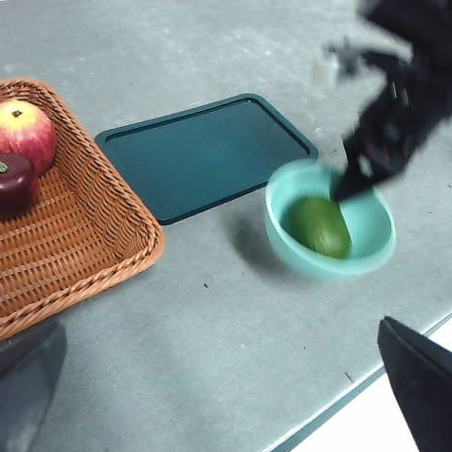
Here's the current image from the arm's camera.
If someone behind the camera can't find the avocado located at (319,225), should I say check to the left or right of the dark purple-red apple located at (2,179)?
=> right
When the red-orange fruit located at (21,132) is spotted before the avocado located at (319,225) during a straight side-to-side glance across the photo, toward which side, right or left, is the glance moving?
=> right
